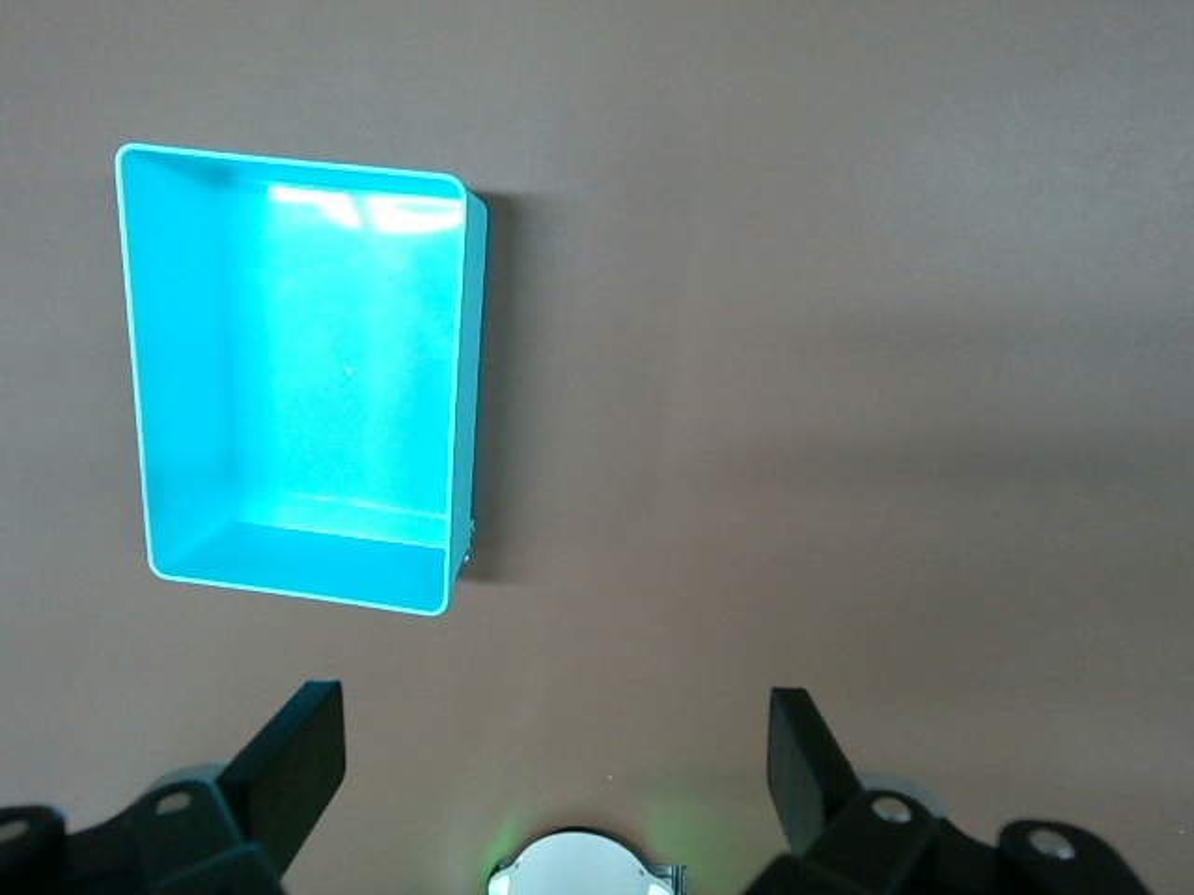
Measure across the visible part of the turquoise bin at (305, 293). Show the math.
True size ≈ 25.1 cm
Edge pixels: (134, 372), (476, 389)
Apparent size = sqrt((476 - 134)^2 + (389 - 372)^2) = 342 px
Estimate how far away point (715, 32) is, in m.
0.523
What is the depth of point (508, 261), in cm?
57.9
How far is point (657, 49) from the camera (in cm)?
52.9
